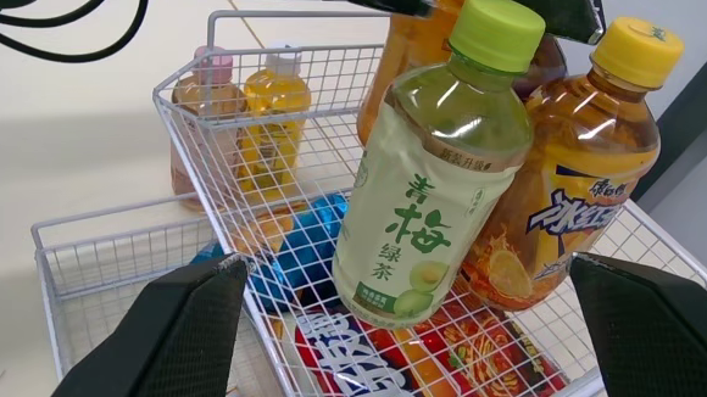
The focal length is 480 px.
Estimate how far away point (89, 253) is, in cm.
38.5
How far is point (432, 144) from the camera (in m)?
0.17
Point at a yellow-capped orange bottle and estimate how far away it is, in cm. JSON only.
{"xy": [574, 197], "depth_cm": 19.8}
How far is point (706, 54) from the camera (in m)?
0.67
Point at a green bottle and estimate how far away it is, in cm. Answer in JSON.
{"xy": [429, 190], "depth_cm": 17.6}
